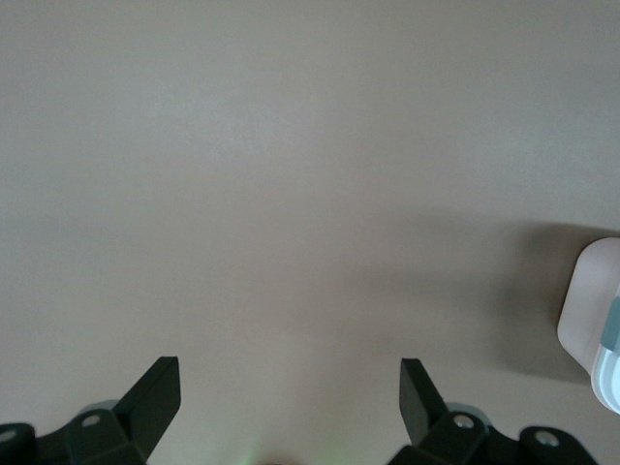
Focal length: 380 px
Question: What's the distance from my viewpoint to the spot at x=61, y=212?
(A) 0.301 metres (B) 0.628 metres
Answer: (B) 0.628 metres

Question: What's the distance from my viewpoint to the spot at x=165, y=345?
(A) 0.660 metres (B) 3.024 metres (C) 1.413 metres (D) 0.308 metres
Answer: (A) 0.660 metres

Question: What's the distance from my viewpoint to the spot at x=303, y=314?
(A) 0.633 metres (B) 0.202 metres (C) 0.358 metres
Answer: (A) 0.633 metres

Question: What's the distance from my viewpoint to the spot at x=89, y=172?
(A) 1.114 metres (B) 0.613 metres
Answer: (B) 0.613 metres

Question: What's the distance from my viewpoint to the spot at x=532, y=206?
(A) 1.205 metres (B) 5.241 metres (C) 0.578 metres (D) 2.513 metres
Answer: (C) 0.578 metres

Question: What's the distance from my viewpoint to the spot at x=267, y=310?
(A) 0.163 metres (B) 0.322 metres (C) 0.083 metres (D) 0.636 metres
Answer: (D) 0.636 metres

